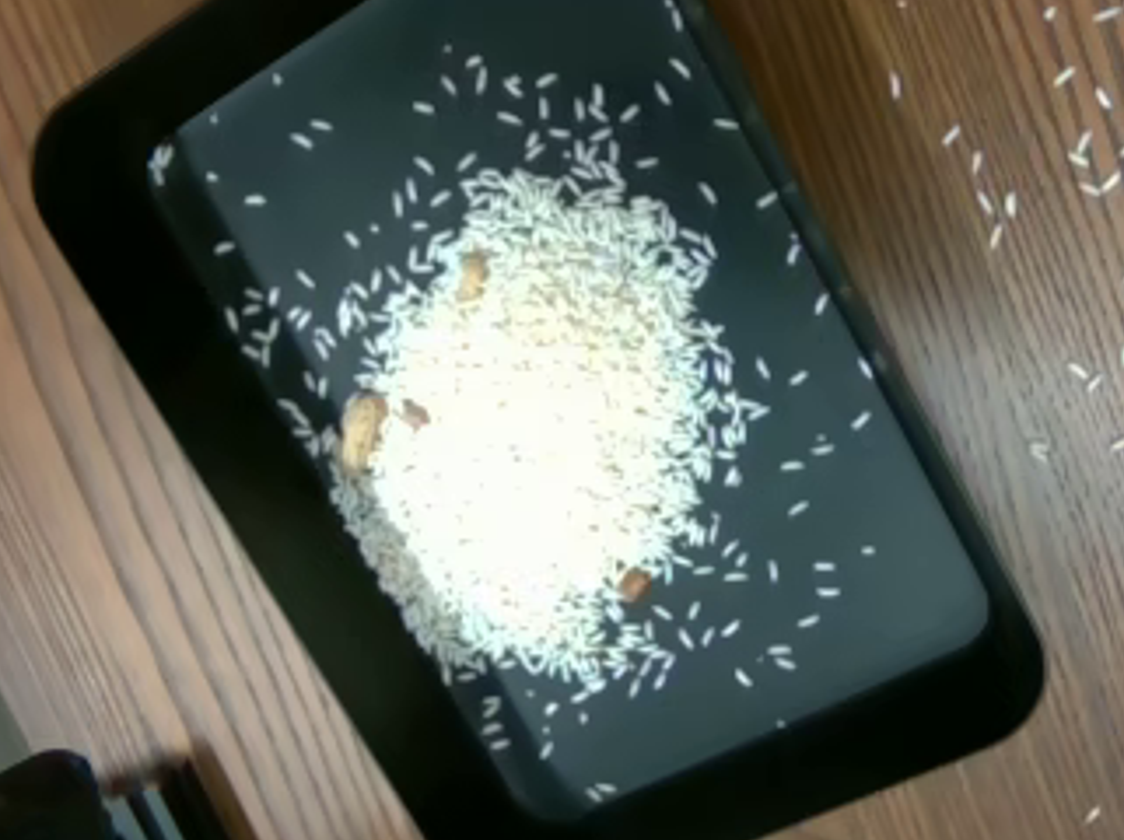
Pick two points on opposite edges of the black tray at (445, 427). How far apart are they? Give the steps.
Real size ≈ 19.2 cm
Endpoints: (239, 538), (817, 230)
Apparent size = sqrt((817 - 239)^2 + (538 - 230)^2) = 655 px
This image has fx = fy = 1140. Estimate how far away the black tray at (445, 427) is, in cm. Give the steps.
Depth = focal length * real size / apparent size = 1140 * 19.2 / 655 = 33.4 cm
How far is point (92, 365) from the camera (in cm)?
36.7
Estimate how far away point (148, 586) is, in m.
0.38
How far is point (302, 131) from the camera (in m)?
0.34
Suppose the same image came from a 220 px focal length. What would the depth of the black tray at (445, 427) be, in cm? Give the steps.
Depth = focal length * real size / apparent size = 220 * 19.2 / 655 = 6.4 cm
